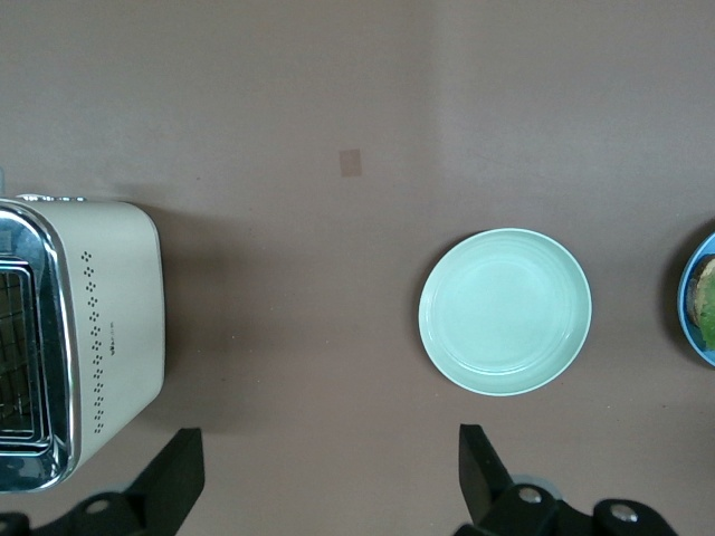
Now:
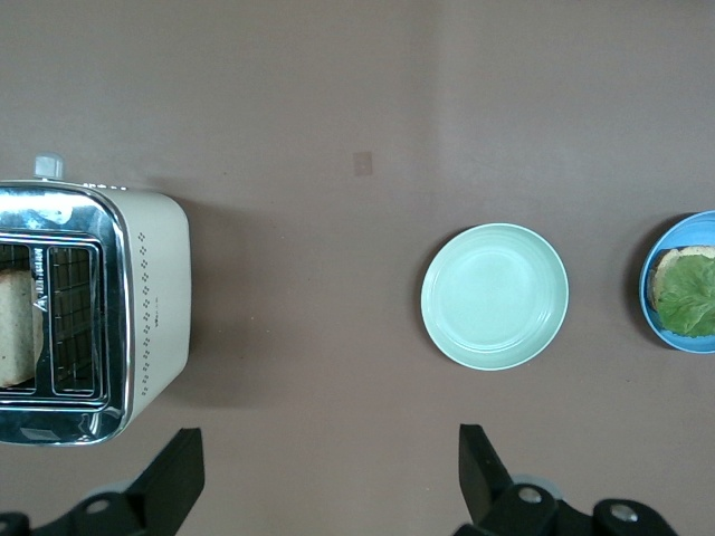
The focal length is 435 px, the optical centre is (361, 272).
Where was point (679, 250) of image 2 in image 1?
out of view
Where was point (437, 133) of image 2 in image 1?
[435, 126]
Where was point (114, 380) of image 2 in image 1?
[55, 420]
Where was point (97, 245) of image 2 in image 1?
[28, 268]
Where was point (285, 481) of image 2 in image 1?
[274, 513]
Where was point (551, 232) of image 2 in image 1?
[571, 237]
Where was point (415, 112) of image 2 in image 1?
[409, 102]
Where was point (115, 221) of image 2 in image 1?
[47, 241]
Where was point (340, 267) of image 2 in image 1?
[328, 280]
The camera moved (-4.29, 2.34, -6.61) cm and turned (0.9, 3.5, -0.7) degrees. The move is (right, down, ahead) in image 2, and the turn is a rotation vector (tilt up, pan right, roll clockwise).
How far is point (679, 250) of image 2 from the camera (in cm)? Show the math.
In image 1: out of view, so can't triangulate
Depth: about 58.4 cm
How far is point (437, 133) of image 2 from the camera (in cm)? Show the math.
In image 1: (435, 126)
Lens distortion: small
Corrected for the turn = (435, 126) rotated by (-0.9, -3.5, 0.7) degrees = (409, 136)
Parallax in x = 409 - 437 = -28 px
Pixels from centre = 409 - 361 = 48 px
Depth = (focal length * move right - pixels from centre * move ahead) / parallax = (435 * (-4.29) - 48 * (-6.61)) / (-28) = (-1866.15 - (-317.28)) / (-28) = -1548.87 / (-28) = 55.3 cm
